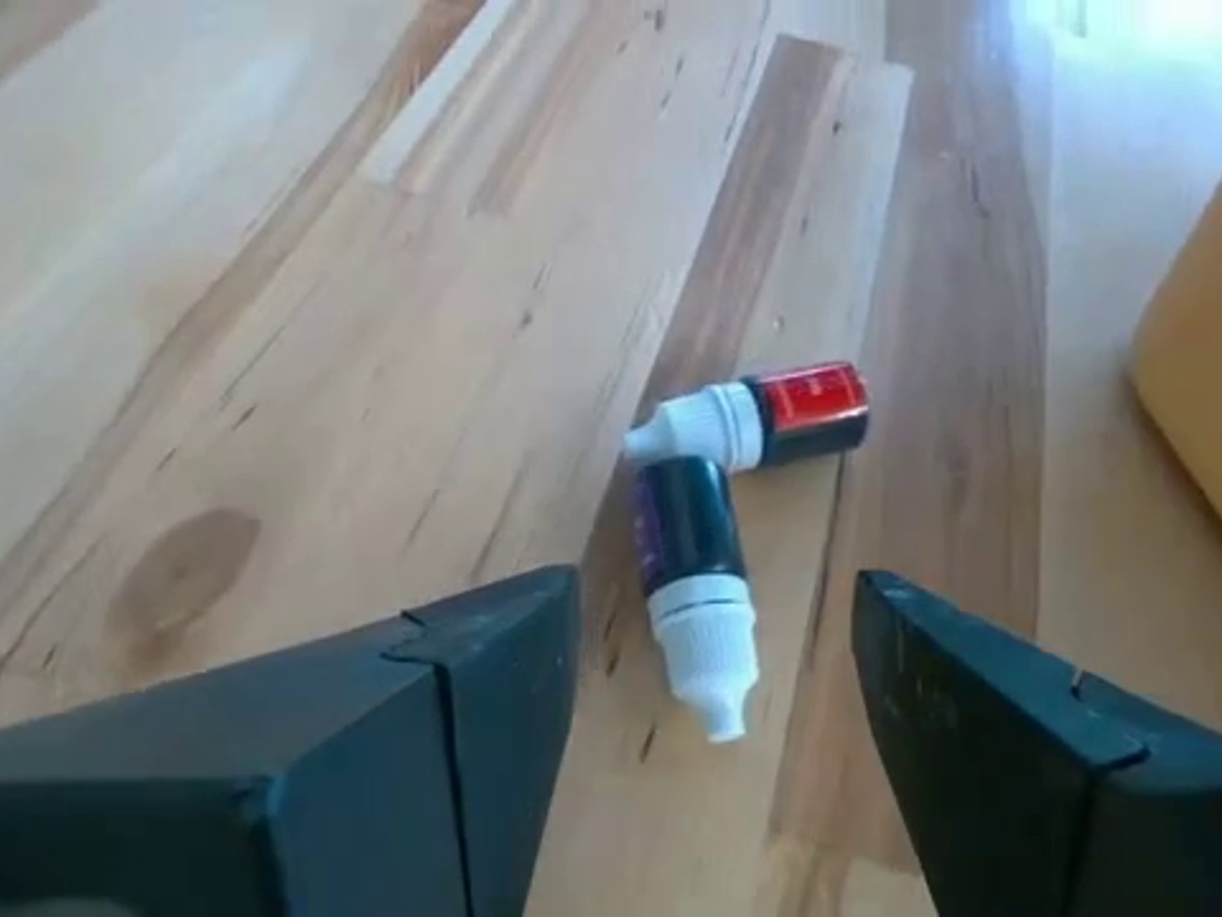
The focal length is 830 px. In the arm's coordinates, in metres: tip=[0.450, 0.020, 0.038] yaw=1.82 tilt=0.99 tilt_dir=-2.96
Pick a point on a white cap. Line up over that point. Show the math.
White cap: pixel (698, 607)
Spot straight below the gripper: (693, 686)
Error right in the picture ≈ 0.001 m
Error up in the picture ≈ 0.012 m
Picture right, in the arm's axes = (cos(yaw), sin(yaw)) = (cos(1.82), sin(1.82)) = (-0.247, 0.969)
Picture up, in the arm's axes = (-sin(yaw), cos(yaw)) = (-0.969, -0.247)
Move = error right × picture right + error up × picture up = 0.001 × (-0.247, 0.969) + 0.012 × (-0.969, -0.247) = (-0.012, -0.002) m
Target = tip + move = (0.450, 0.020) + (-0.012, -0.002) = (0.438, 0.018) m
Length of the move = √((-0.012)² + (-0.002)²) = 0.012 m
Lined up to begin with (within 0.02 m)? 0.012 < 0.02, so yes
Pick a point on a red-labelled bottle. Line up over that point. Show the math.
Red-labelled bottle: pixel (777, 419)
Spot straight below the gripper: (693, 686)
Error right in the picture ≈ 0.017 m
Error up in the picture ≈ 0.051 m
Picture right, in the arm's axes = (cos(yaw), sin(yaw)) = (cos(1.82), sin(1.82)) = (-0.247, 0.969)
Picture up, in the arm's axes = (-sin(yaw), cos(yaw)) = (-0.969, -0.247)
Move = error right × picture right + error up × picture up = 0.017 × (-0.247, 0.969) + 0.051 × (-0.969, -0.247) = (-0.054, 0.004) m
Target = tip + move = (0.450, 0.020) + (-0.054, 0.004) = (0.396, 0.024) m
Length of the move = √((-0.054)² + 0.004²) = 0.054 m
Lined up to begin with (within 0.02 m)? 0.054 ≥ 0.02, so no
